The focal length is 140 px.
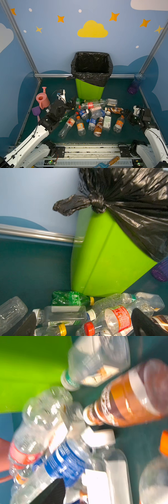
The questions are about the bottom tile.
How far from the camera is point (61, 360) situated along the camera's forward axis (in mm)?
308

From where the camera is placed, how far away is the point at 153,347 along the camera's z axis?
0.16 m

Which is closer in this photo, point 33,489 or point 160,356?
point 160,356

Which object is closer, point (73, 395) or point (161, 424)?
point (161, 424)

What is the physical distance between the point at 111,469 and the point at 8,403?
0.952 feet

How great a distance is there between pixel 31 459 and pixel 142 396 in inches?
10.88

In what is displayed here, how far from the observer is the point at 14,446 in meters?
0.32

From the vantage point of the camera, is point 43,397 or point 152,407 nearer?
point 152,407

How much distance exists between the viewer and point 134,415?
0.436 feet

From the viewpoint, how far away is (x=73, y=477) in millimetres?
247

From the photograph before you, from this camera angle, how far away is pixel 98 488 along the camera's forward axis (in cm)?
21.0

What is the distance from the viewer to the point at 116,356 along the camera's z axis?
0.562 ft

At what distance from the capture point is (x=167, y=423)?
15.2 cm

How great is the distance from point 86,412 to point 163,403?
14.3 centimetres

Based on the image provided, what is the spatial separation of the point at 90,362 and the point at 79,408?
13.2cm

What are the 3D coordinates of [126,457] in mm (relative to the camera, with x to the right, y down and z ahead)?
(68, 56, 217)

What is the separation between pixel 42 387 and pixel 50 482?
0.19 m

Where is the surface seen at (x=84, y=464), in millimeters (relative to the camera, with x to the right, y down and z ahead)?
(4, 66, 243)

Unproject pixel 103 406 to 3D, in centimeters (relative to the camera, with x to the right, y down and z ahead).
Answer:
(2.4, -1.5, 17.0)

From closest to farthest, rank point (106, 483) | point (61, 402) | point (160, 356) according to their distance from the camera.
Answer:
point (160, 356) < point (106, 483) < point (61, 402)

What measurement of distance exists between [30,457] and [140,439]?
0.23 m

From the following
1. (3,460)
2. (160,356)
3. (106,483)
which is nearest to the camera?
(160,356)

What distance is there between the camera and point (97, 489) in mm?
212
